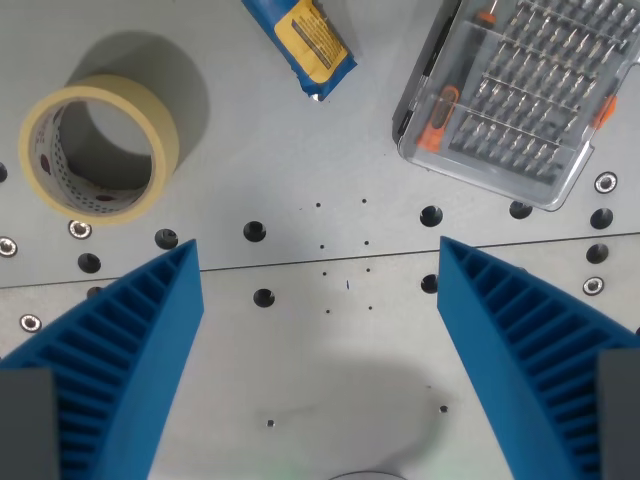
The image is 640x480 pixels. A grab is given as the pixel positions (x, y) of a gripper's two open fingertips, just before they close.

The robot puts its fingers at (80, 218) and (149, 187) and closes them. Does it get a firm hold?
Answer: No

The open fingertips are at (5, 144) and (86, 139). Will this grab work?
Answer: Yes

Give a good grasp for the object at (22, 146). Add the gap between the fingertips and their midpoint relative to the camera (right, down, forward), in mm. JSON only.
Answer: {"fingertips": [[41, 81], [78, 119]], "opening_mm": 33, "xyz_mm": [-179, -99, 416]}

